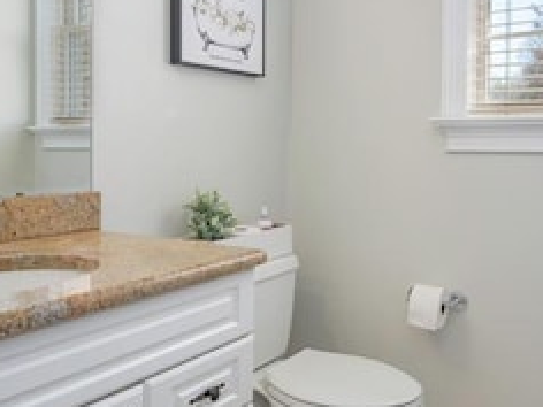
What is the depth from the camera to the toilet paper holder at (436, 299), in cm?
200.8
